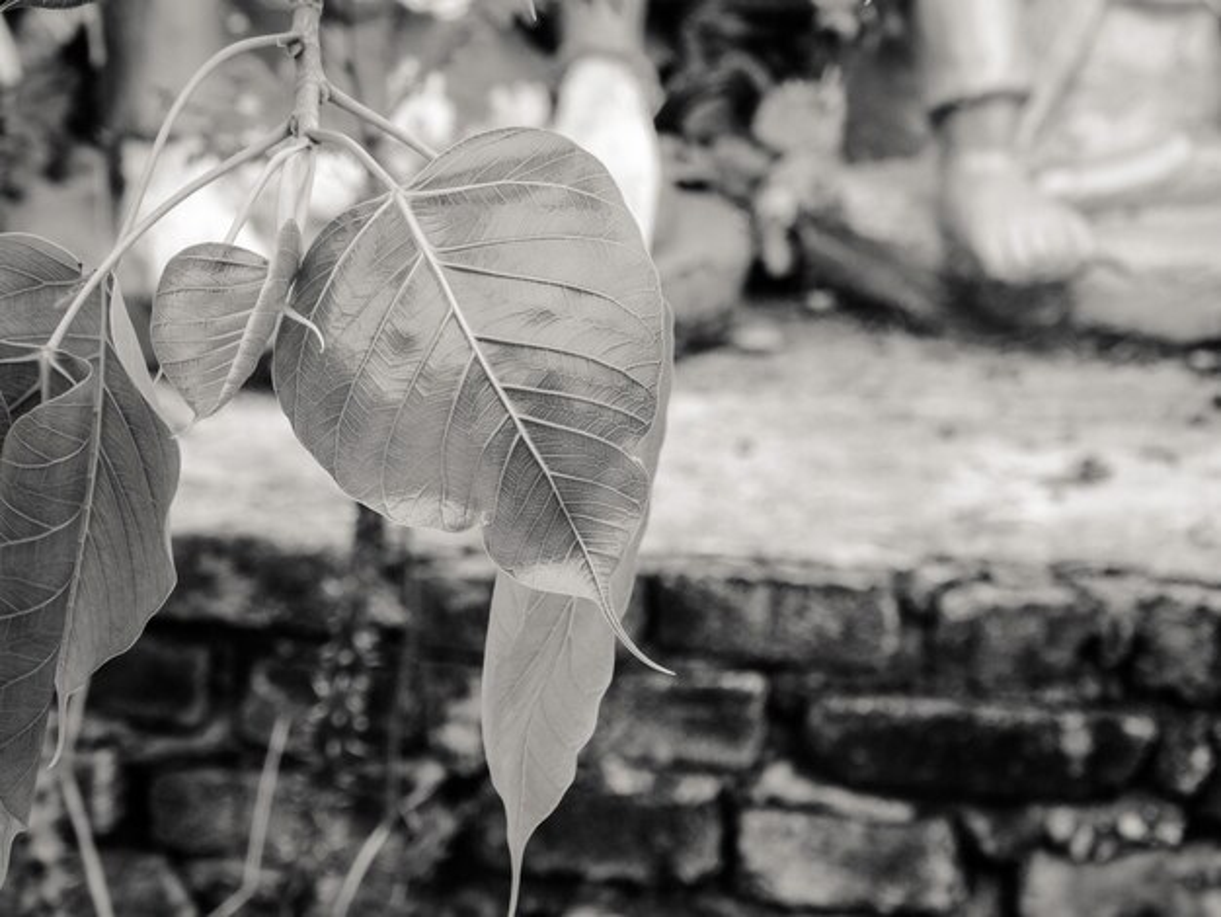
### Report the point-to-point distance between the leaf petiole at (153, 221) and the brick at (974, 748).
38.9 inches

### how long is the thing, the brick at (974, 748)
8.8 inches

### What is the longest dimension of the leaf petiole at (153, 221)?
3.0 inches

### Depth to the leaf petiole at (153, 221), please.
20.7 inches

